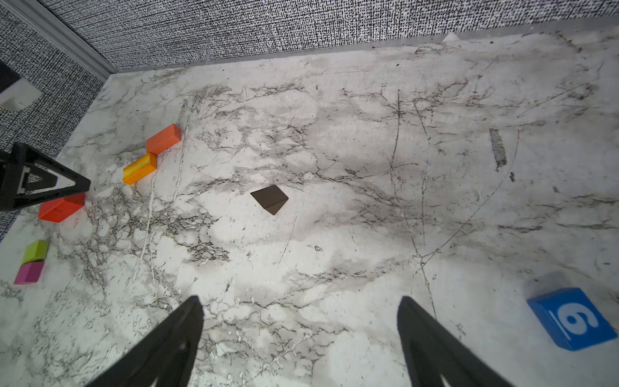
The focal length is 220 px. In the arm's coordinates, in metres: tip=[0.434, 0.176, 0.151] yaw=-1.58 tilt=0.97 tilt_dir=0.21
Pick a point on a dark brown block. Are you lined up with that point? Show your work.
Dark brown block: at (269, 196)
Going straight down, the gripper lands at: (341, 305)
Gap right in the picture: about -0.074 m
Gap up in the picture: about 0.110 m
Picture right, in the arm's axes = (cos(yaw), sin(yaw)) = (cos(-1.58), sin(-1.58)) = (-0.009, -1.000)
Picture up, in the arm's axes = (-sin(yaw), cos(yaw)) = (1.000, -0.009)
Move = gap right * picture right + gap up * picture up = -0.074 * (-0.009, -1.000) + 0.110 * (1.000, -0.009) = (0.111, 0.073) m
New position = tip + move = (0.434, 0.176) + (0.111, 0.073) = (0.545, 0.249) m
Distance to move = sqrt(0.111^2 + 0.073^2) = 0.133 m
Lined up (within 0.02 m)? 0.133 >= 0.02, so no
